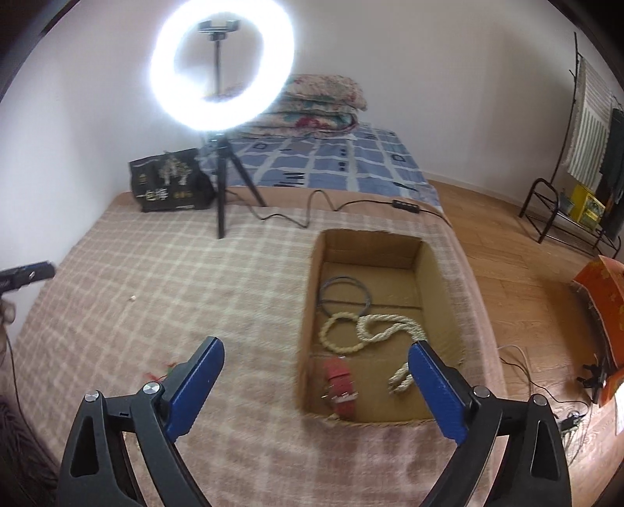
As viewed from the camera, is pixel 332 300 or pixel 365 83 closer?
pixel 332 300

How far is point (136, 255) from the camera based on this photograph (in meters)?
0.400

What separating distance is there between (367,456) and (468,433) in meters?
0.204

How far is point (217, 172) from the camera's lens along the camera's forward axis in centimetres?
40.8

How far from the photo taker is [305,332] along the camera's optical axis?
25.2cm

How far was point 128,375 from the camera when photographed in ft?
0.768

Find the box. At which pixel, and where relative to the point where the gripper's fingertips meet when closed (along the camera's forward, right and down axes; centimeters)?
(430, 286), offset (18.2, 16.4, -1.4)

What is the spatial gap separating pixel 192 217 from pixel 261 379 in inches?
16.15

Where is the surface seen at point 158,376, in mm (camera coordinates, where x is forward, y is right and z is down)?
(242, -203, 138)

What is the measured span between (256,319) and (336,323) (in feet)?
0.349

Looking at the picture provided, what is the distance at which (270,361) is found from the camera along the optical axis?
0.895 feet

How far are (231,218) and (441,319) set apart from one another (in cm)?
43.9

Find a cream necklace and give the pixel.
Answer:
(374, 327)

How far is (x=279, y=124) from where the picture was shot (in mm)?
984

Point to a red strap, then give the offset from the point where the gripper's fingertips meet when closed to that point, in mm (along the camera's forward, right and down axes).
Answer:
(343,383), offset (67, 25, 64)

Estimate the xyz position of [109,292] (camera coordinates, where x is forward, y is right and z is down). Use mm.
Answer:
(329, -388, 41)

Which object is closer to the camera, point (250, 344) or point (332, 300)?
point (250, 344)

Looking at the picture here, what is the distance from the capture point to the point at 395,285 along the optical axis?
353 millimetres

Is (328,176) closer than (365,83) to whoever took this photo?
Yes

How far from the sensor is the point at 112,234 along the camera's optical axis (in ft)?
1.485
